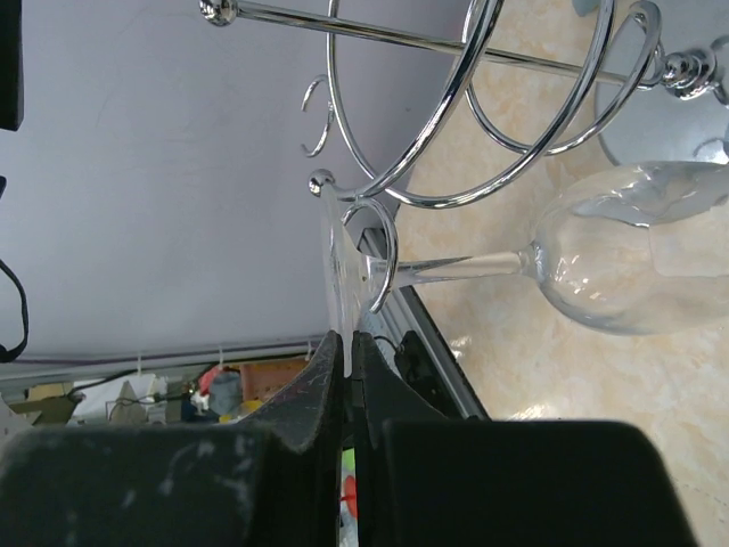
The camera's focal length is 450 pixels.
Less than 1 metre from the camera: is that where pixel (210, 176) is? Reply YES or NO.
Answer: YES
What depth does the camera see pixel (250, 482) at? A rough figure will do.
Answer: Pixel (250, 482) is at a depth of 0.03 metres.
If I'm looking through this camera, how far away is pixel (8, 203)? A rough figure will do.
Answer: Measured from the camera, pixel (8, 203) is 0.53 metres away.
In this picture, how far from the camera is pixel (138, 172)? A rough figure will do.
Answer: Seen from the camera, pixel (138, 172) lies at a depth of 0.55 metres.
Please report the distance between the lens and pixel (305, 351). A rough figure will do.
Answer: Pixel (305, 351) is at a depth of 0.91 metres.
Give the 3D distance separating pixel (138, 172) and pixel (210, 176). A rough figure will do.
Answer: Pixel (138, 172) and pixel (210, 176) sit about 0.09 metres from each other.
